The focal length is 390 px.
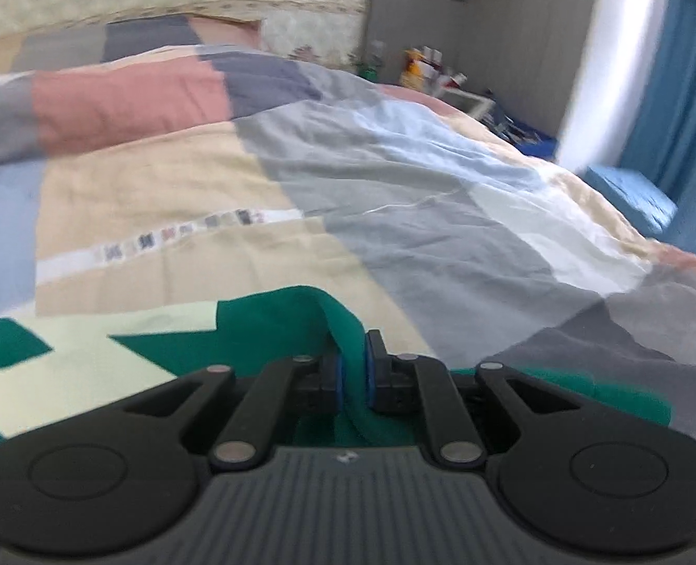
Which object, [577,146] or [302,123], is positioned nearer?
[302,123]

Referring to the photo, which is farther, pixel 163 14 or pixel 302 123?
pixel 163 14

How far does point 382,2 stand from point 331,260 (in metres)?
0.896

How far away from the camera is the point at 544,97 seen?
869mm

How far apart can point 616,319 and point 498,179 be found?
24.3cm

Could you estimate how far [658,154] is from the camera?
3.389 ft

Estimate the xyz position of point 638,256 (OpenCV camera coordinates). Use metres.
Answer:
(0.306, -0.020, 0.323)

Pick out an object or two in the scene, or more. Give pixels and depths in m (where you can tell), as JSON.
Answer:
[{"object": "patchwork quilt", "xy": [343, 187], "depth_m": 0.361}, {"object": "green sleeve", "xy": [83, 359]}, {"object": "blue chair", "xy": [629, 197], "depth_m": 0.904}]

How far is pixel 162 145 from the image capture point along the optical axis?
38.3cm

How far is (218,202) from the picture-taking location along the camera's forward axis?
0.328 m

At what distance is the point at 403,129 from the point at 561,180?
0.736 ft

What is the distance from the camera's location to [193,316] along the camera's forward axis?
8.95 inches

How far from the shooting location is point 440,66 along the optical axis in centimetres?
99.9

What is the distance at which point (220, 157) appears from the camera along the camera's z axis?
38.3 centimetres

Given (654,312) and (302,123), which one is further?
(302,123)

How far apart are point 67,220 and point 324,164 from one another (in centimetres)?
26.7

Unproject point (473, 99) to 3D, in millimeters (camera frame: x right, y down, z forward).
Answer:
(327, -469, 885)

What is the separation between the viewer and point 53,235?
10.64 inches
